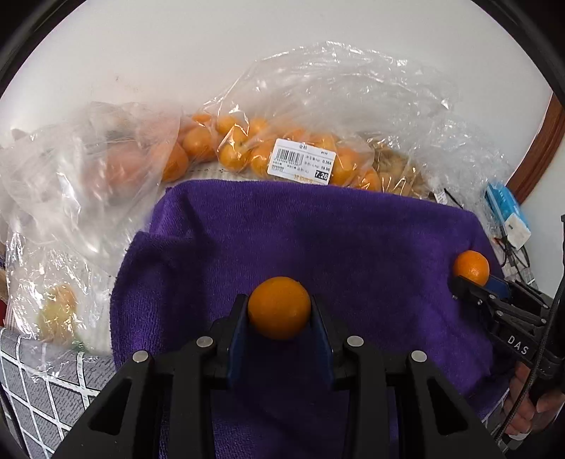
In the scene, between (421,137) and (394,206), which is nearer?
(394,206)

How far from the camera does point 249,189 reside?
0.142 m

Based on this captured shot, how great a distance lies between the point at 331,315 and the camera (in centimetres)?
9.6

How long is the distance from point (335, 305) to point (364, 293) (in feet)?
0.084

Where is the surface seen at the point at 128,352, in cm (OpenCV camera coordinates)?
(-7.0, 5.0, 7.3)

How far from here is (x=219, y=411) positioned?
0.085 metres

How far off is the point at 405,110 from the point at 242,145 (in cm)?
20.6

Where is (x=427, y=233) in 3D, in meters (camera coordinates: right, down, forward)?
(0.152, -0.012, 0.184)

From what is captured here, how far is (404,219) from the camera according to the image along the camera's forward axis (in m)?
0.174

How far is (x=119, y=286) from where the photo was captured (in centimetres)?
8.0

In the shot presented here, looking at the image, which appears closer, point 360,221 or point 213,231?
point 213,231

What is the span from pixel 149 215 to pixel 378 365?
0.147 metres

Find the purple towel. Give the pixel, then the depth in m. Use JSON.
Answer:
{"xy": [318, 240], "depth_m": 0.161}

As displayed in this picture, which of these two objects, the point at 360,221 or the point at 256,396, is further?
the point at 360,221

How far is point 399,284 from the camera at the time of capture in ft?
0.505

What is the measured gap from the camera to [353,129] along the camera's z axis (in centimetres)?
20.7

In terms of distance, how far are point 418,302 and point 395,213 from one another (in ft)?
0.261

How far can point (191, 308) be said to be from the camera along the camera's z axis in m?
0.111
